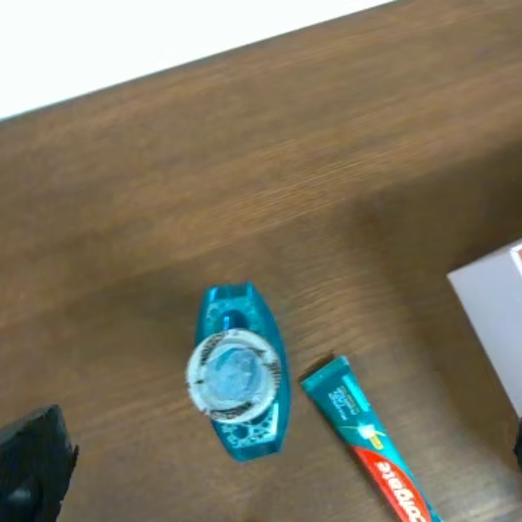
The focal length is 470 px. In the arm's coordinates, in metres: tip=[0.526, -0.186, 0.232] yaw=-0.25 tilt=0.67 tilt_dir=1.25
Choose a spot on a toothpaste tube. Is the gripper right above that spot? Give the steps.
Toothpaste tube: at (332, 389)
Spot straight below the gripper: (279, 381)
Offset right in the picture: about 0.036 m
Offset up in the picture: about -0.005 m
Picture right, in the arm's axes = (cos(yaw), sin(yaw)) = (cos(-0.25), sin(-0.25)) = (0.969, -0.247)
Picture up, in the arm's axes = (-sin(yaw), cos(yaw)) = (0.247, 0.969)
Move = offset right * picture right + offset up * picture up = 0.036 * (0.969, -0.247) + (-0.005) * (0.247, 0.969) = (0.034, -0.014) m
Goal = tip + move = (0.526, -0.186) + (0.034, -0.014) = (0.560, -0.200) m
Distance to move = sqrt(0.034^2 + (-0.014)^2) = 0.037 m
Lined up (within 0.02 m)? 0.037 >= 0.02, so no
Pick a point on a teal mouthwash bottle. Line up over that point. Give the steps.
Teal mouthwash bottle: at (238, 369)
Spot straight below the gripper: (279, 381)
Offset right in the picture: about -0.016 m
Offset up in the picture: about 0.010 m
Picture right, in the arm's axes = (cos(yaw), sin(yaw)) = (cos(-0.25), sin(-0.25)) = (0.969, -0.247)
Picture up, in the arm's axes = (-sin(yaw), cos(yaw)) = (0.247, 0.969)
Move = offset right * picture right + offset up * picture up = -0.016 * (0.969, -0.247) + 0.010 * (0.247, 0.969) = (-0.013, 0.014) m
Goal = tip + move = (0.526, -0.186) + (-0.013, 0.014) = (0.513, -0.172) m
Distance to move = sqrt((-0.013)^2 + 0.014^2) = 0.019 m
Already lined up (within 0.02 m)? 0.019 < 0.02, so yes
